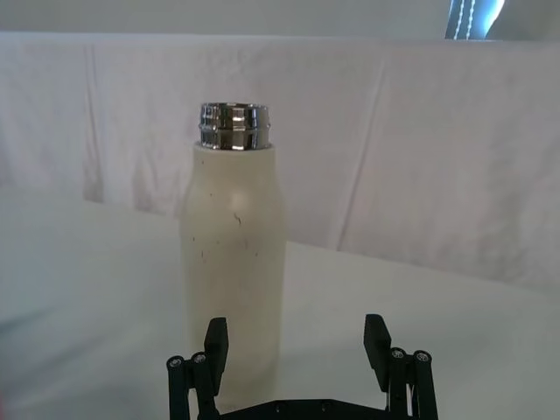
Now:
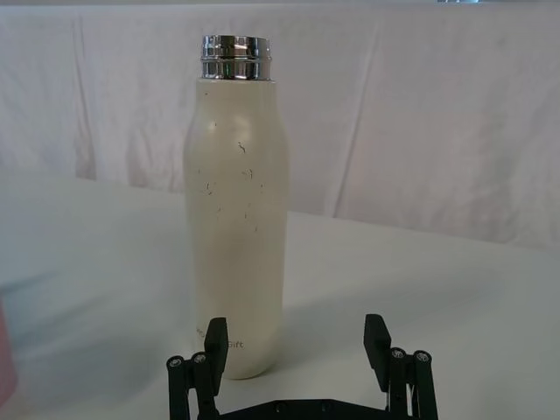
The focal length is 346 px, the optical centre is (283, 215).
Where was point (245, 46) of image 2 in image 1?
[243, 118]
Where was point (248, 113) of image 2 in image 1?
[244, 183]
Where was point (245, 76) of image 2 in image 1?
[242, 147]
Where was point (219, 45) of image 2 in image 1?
[217, 117]
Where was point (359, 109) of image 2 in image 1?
[365, 143]
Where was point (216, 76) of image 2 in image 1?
[213, 146]
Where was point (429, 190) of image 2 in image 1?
[435, 225]
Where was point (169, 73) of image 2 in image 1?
[176, 100]
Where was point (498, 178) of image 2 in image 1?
[506, 215]
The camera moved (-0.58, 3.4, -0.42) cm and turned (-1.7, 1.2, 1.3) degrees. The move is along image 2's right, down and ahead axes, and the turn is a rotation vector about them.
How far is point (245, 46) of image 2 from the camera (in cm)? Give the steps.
In image 1: (243, 118)
Lens distortion: small
Corrected for the turn = (243, 118) rotated by (1.7, -1.2, -1.3) degrees = (233, 108)
Disparity in y = 108 - 46 = 62 px
Pixels from centre = 108 - 215 = -107 px
Depth = (focal length · move down - pixels from centre · move ahead) / disparity = (346 · 3.4 - (-107) · (-0.42)) / 62 = (1176.4 - 44.94) / 62 = 1131.46 / 62 = 18.2 cm
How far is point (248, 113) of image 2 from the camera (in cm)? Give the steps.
In image 1: (244, 183)
Lens distortion: small
Corrected for the turn = (244, 183) rotated by (1.7, -1.2, -1.3) degrees = (236, 173)
Disparity in y = 173 - 113 = 60 px
Pixels from centre = 173 - 215 = -42 px
Depth = (focal length · move down - pixels from centre · move ahead) / disparity = (346 · 3.4 - (-42) · (-0.42)) / 60 = (1176.4 - 17.64) / 60 = 1158.76 / 60 = 19.3 cm
